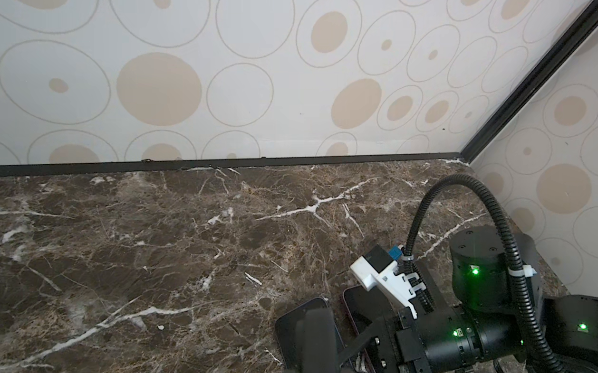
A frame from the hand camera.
Question: Depth of the spot at (334, 184) minus depth of the spot at (70, 276)? I need it in cm. Reply in plain English.
Answer: Just about 23.0 cm.

Question: the spot at (66, 300) vs the spot at (468, 43), which is further away
Reply in plain English.
Answer: The spot at (468, 43), it's more distant.

Question: Depth reading at the spot at (83, 295)? I need it in cm. Reply in plain English.
Answer: It's roughly 35.0 cm from the lens.

Question: What's the camera depth reading for the spot at (297, 192)? I need it in cm. Reply in plain English.
Answer: Roughly 54.7 cm from the viewpoint.

Question: Distance, the spot at (83, 295) to the spot at (208, 202)? I need it in cm. Reply in plain English.
Answer: About 18.3 cm apart.

